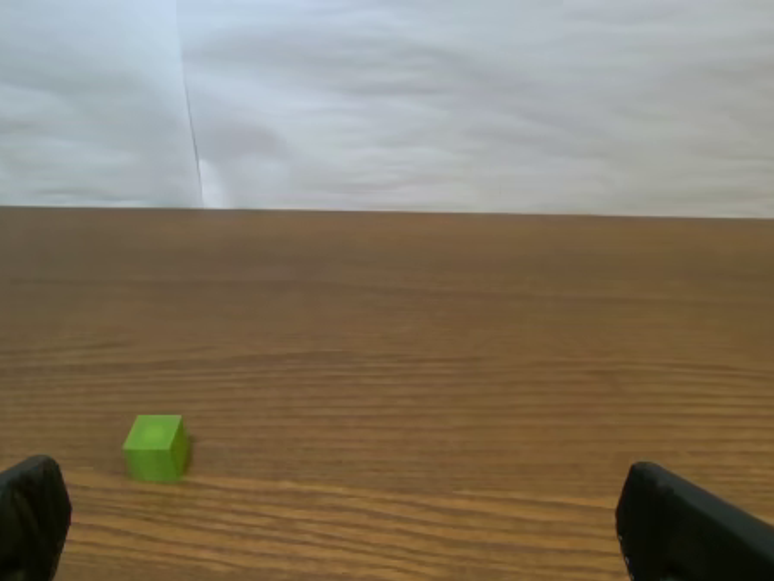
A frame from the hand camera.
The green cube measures 34 mm across.
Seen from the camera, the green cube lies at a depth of 306 mm.
